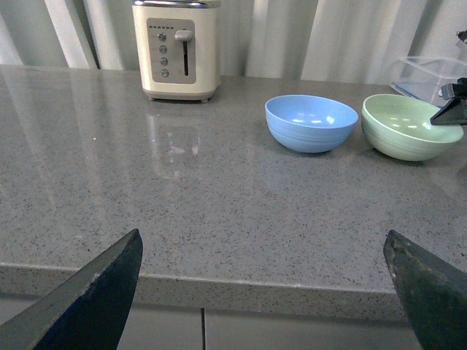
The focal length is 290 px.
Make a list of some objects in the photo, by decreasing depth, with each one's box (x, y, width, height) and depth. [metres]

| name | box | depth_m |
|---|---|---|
| clear plastic container | [391, 56, 76, 51] | 0.667 |
| cream toaster | [132, 0, 89, 102] | 0.511 |
| blue bowl | [265, 95, 93, 58] | 0.473 |

